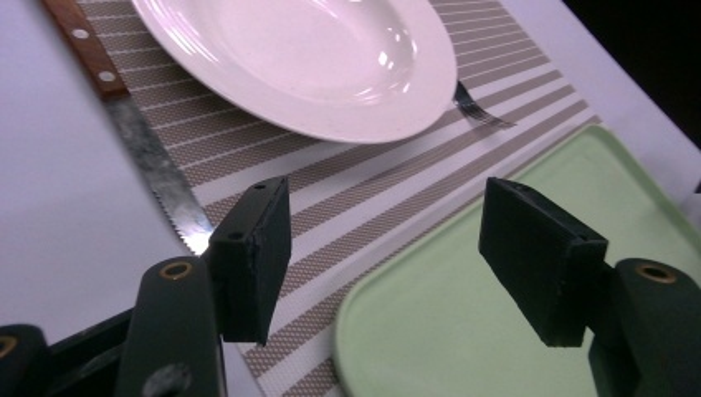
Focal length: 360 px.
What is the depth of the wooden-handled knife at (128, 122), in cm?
17.4
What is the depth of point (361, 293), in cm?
18.1
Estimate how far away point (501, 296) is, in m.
0.22
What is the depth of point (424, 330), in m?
0.19
